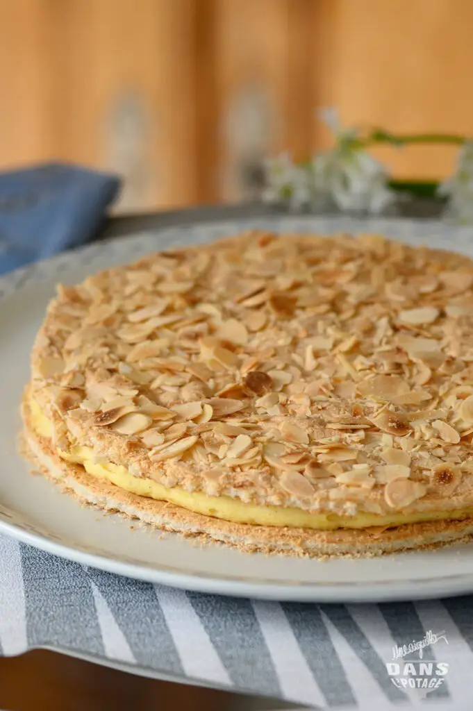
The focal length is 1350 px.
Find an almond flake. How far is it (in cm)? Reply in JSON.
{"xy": [173, 449], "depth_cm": 46.2}
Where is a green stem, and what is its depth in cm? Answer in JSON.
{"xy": [408, 139], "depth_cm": 75.9}
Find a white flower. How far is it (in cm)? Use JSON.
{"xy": [330, 176], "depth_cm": 78.3}
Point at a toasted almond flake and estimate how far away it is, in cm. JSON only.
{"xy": [383, 387], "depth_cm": 49.7}
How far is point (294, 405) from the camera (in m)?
0.489
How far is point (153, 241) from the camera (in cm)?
72.3
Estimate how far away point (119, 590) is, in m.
0.447
